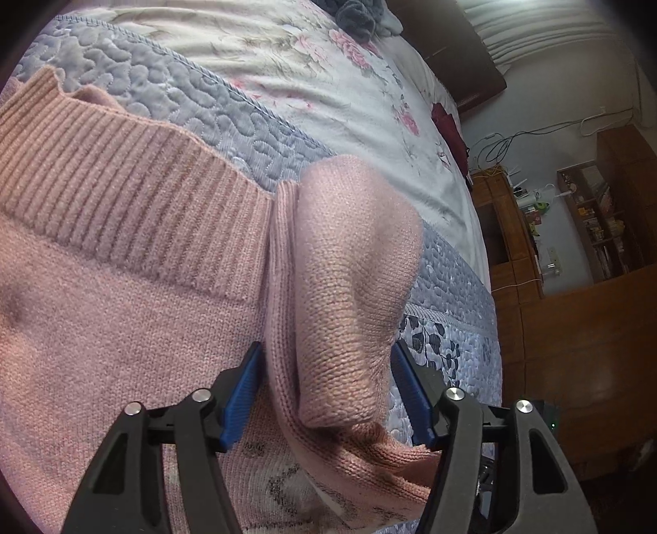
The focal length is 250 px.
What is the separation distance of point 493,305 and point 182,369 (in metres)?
0.861

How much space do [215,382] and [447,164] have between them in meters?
0.802

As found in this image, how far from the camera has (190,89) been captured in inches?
5.75

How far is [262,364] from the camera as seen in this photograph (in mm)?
108

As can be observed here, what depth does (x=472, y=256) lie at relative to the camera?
0.608m

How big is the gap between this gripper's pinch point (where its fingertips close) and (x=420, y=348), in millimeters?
209

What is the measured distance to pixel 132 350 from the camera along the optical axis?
0.083 m

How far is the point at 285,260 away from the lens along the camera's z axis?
4.78 inches

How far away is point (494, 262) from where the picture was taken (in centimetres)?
156.0

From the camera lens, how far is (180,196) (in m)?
0.102

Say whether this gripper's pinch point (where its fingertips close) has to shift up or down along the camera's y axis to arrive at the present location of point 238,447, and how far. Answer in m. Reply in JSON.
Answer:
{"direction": "down", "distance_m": 0.053}

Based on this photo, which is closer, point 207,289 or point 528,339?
point 207,289

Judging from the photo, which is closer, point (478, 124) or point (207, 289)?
point (207, 289)

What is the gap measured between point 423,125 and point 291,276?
28.82 inches

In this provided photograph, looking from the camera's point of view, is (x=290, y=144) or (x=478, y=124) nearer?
(x=290, y=144)

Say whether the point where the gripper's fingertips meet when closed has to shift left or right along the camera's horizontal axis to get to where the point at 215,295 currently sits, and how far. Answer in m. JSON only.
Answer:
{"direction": "left", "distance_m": 0.055}

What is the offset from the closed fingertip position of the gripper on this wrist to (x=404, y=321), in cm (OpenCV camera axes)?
(9.0, 1.5, 15.7)

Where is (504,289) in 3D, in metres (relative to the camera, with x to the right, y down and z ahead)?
(1.195, 0.071, 1.413)

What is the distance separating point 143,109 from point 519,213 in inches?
82.93

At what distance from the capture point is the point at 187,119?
0.484 ft

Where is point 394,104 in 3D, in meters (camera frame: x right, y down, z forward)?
(0.160, -0.422, 0.487)

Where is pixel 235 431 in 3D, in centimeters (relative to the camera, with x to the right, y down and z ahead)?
(-3.1, 5.1, 6.9)

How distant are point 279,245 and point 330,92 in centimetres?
32.1

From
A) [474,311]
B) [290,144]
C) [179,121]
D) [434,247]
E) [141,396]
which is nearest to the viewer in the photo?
[141,396]

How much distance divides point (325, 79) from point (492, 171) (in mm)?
2052

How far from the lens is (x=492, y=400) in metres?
0.516

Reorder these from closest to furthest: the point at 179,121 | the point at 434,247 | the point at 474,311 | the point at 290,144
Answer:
the point at 179,121, the point at 290,144, the point at 434,247, the point at 474,311
